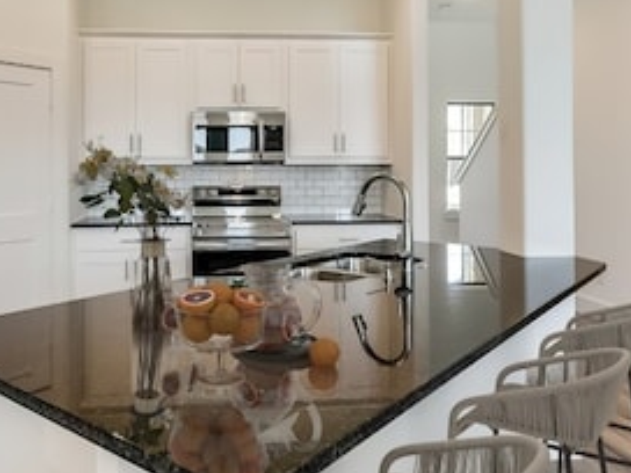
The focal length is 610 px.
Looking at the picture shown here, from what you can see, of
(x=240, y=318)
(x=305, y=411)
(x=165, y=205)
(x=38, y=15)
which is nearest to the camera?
(x=305, y=411)

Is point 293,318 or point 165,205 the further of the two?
point 165,205

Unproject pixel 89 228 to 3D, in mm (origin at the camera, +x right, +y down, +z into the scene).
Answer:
(-1584, -67, 4089)

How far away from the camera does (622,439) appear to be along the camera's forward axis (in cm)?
324

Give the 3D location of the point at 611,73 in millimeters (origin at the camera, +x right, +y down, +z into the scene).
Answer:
(2319, -1339, 5079)

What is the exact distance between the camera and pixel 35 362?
1271 mm

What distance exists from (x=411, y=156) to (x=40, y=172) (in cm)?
259

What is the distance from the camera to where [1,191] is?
143 inches

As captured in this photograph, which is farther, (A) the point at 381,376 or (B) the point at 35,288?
(B) the point at 35,288

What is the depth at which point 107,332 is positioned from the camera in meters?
1.54

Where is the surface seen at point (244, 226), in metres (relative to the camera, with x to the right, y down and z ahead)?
(-0.55, -0.10, 4.50)

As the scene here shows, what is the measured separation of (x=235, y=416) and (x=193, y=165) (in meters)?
3.86

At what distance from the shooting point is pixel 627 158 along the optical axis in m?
5.02

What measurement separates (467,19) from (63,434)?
6227mm

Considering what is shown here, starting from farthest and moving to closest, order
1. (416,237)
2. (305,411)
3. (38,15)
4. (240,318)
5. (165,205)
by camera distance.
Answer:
(416,237)
(38,15)
(165,205)
(240,318)
(305,411)

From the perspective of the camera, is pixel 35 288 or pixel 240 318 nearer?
pixel 240 318

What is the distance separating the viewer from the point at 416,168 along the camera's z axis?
14.8 feet

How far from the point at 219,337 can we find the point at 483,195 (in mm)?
4982

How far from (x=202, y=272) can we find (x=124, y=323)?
102 inches

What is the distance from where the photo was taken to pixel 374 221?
14.8ft

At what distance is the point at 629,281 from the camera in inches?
199

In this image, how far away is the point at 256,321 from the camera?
53.1 inches

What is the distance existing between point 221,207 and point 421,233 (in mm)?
1540
